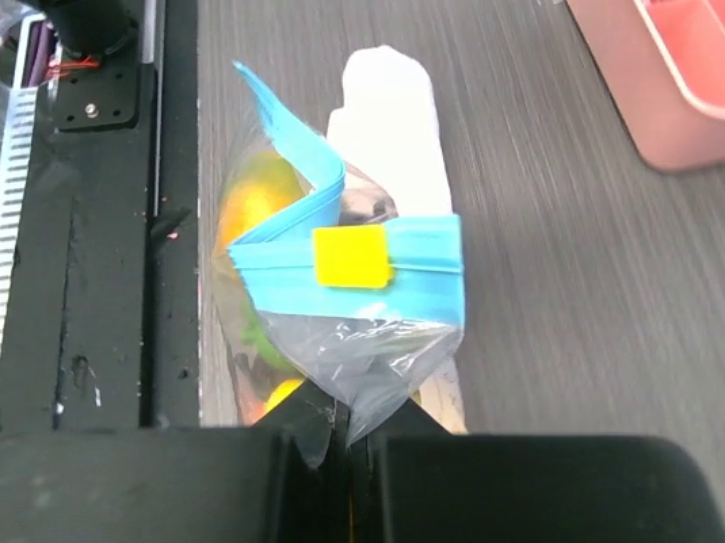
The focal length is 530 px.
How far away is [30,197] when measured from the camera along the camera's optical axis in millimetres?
435

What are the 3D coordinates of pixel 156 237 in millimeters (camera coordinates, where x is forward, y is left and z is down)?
(430, 166, -27)

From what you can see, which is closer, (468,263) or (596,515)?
(596,515)

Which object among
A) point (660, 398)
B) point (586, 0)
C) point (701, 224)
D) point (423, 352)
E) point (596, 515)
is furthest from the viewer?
point (586, 0)

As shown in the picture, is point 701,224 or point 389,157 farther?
point 701,224

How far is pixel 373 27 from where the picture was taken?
49.1cm

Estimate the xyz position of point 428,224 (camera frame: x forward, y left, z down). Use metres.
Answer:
(0.079, -0.010, -0.007)

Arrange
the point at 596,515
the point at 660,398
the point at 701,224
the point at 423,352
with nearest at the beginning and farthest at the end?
the point at 596,515 < the point at 423,352 < the point at 660,398 < the point at 701,224

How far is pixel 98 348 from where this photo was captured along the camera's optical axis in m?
0.39

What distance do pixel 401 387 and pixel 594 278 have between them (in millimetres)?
341

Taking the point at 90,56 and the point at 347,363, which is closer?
the point at 347,363

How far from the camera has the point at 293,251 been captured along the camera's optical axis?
9.4 centimetres

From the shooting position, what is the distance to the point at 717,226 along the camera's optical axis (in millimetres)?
402

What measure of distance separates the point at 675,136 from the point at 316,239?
1.253ft

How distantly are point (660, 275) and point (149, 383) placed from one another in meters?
0.38

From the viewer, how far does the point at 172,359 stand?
0.39 metres

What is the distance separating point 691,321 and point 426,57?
0.999 ft

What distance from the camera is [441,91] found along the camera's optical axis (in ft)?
1.51

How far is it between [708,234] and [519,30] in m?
0.24

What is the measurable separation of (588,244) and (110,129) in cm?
40.4

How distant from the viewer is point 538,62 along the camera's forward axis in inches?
18.39

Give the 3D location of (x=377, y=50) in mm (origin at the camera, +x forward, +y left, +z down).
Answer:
(388, -11, -159)

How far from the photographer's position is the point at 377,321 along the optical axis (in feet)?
0.29
